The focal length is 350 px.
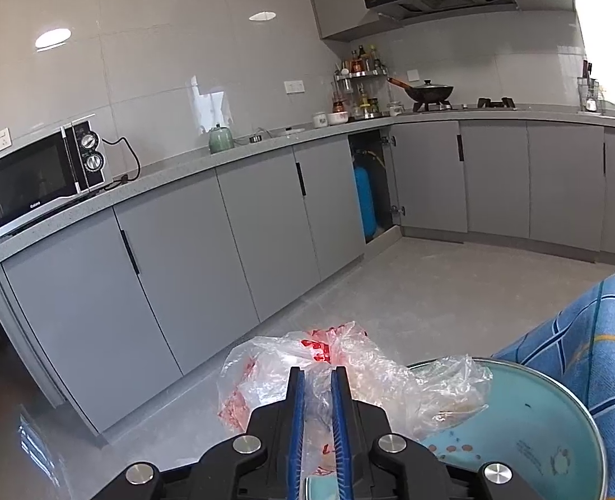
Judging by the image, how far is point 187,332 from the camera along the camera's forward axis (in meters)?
1.159

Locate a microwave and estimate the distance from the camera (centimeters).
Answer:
(39,177), 83.7 centimeters

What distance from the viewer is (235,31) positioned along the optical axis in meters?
1.759

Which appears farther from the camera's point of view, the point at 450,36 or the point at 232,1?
the point at 450,36

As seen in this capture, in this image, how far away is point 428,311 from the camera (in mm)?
1375

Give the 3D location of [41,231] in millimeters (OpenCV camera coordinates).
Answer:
(-734, -78, 748)

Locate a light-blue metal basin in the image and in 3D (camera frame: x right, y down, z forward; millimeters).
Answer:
(537, 446), at (208, 168, 220)

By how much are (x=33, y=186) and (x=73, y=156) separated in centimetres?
16.2

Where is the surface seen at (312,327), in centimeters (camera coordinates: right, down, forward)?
(2.2, 32.4, 143.8)

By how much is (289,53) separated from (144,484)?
7.990 ft

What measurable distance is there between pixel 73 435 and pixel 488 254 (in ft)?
7.217

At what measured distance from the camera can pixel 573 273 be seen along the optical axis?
136.0 cm

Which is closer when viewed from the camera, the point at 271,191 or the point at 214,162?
the point at 214,162

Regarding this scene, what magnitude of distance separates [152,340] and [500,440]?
1.073 meters

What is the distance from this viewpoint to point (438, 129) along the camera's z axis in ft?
5.796

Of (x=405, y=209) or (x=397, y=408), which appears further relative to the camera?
(x=405, y=209)

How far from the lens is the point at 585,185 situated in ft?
4.264

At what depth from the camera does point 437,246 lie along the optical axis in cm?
196.3

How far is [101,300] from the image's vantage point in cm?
91.5
